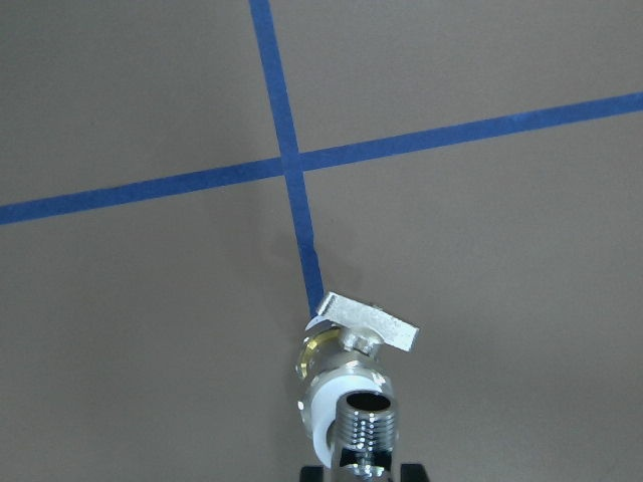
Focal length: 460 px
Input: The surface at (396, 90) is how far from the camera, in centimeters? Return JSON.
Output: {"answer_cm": 24.4}
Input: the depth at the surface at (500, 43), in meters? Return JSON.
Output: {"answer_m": 0.242}
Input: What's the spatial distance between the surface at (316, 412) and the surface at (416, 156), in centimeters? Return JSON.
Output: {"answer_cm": 14.3}
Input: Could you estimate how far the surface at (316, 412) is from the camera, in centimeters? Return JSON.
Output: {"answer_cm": 18.1}
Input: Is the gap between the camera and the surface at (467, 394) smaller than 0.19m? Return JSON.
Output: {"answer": false}
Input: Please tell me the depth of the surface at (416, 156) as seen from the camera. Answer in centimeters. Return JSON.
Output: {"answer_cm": 25.1}
